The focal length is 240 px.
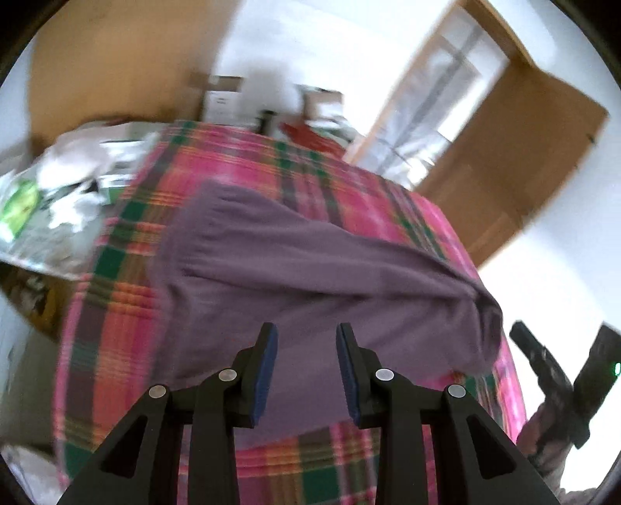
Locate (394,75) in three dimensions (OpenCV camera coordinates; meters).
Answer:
(0.479, -1.080, 0.964)

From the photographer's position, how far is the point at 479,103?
3.982 ft

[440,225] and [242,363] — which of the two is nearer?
[242,363]

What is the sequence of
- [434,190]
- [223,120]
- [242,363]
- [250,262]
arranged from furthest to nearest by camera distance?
[434,190] → [223,120] → [250,262] → [242,363]

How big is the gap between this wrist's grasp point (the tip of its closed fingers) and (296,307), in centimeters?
9.6

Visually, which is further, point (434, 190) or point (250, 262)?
point (434, 190)

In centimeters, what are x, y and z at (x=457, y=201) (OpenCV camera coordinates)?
(109.1, -48.7, 147.8)

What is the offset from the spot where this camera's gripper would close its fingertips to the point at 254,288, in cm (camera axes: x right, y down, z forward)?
(-5.1, -1.5, 8.8)

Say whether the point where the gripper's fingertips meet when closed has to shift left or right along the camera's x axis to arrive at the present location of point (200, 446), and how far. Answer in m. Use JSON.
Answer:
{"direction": "left", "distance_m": 0.028}

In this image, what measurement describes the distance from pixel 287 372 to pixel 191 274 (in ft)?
0.40

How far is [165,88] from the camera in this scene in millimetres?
496

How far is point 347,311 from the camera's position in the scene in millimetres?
239

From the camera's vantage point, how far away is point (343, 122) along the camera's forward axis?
41.68 inches

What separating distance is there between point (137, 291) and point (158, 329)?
4.6 centimetres

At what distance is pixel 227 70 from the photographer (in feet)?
2.87

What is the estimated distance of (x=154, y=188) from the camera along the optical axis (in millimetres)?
258

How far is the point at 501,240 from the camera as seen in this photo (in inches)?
43.46

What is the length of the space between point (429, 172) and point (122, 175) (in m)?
2.13

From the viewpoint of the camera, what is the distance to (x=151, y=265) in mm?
182

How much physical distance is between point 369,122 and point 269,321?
1.42 meters

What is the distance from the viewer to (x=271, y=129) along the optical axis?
1.17m

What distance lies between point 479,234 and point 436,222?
3.412ft

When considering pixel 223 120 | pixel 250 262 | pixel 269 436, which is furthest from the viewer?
pixel 223 120

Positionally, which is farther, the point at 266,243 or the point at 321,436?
the point at 266,243

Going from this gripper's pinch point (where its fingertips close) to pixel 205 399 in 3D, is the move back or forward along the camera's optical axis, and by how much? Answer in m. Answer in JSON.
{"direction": "back", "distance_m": 0.068}

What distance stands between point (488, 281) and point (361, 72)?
62.51 inches

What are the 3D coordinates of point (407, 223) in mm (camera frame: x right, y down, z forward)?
(212, -94, 483)
